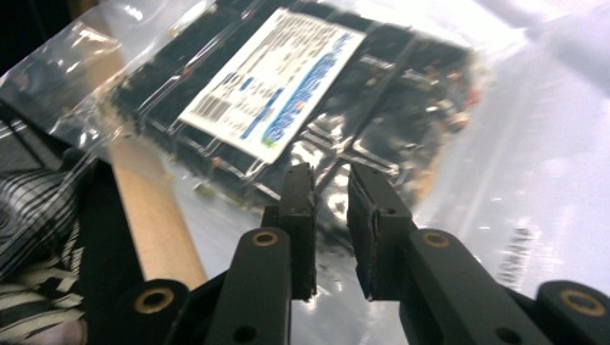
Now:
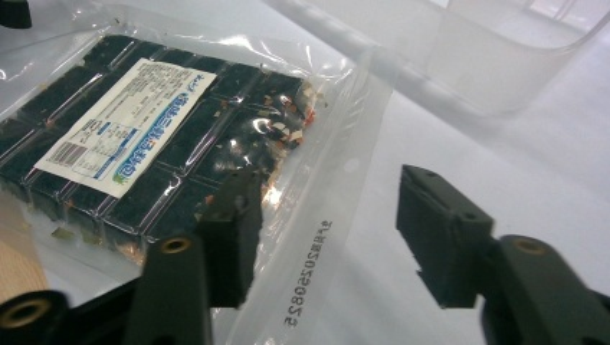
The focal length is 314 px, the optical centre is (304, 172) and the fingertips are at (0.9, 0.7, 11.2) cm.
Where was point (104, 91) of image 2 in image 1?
[242, 42]
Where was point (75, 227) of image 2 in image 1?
[219, 186]
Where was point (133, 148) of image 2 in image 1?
[280, 110]
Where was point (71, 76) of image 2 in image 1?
[204, 22]
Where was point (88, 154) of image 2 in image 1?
[232, 111]
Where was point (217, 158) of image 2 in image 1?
[376, 134]
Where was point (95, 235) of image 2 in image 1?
[241, 198]
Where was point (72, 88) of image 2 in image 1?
[207, 35]
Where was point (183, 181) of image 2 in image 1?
[338, 155]
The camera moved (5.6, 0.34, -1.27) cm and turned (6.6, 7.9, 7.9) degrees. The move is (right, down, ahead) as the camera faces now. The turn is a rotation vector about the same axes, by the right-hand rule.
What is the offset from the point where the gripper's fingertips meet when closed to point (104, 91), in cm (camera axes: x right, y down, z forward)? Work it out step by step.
In image 1: (242, 42)
Lens distortion: small
Without the rotation = (242, 42) rotated by (-6.6, -7.9, -7.9) degrees = (184, 91)
Shift in x = 184 − 104 = 80 px
Pixels from centre = 184 − 304 = -120 px
Depth = (focal length × move right − pixels from centre × move ahead) / shift = (314 × 5.6 − (-120) × (-1.27)) / 80 = (1758.4 − 152.4) / 80 = 1606 / 80 = 20.1 cm
Right of the camera ≈ -13.0 cm
Down from the camera ≈ -5.2 cm
Offset = (right, down, depth) − fingertips = (-13.0, -5.2, 20.1) − (0.9, 0.7, 11.2) = (-13.9, -5.9, 8.9) cm
Between the fingers? no
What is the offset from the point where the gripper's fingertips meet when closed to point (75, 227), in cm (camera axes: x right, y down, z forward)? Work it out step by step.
In image 1: (219, 186)
Lens distortion: small
Without the rotation = (219, 186) rotated by (-6.6, -7.9, -7.9) degrees = (174, 240)
Shift in x = 174 − 75 = 99 px
Pixels from centre = 174 − 304 = -130 px
Depth = (focal length × move right − pixels from centre × move ahead) / shift = (314 × 5.6 − (-130) × (-1.27)) / 99 = (1758.4 − 165.1) / 99 = 1593.3 / 99 = 16.1 cm
Right of the camera ≈ -11.9 cm
Down from the camera ≈ 2.9 cm
Offset = (right, down, depth) − fingertips = (-11.9, 2.9, 16.1) − (0.9, 0.7, 11.2) = (-12.8, 2.2, 4.9) cm
Between the fingers? no
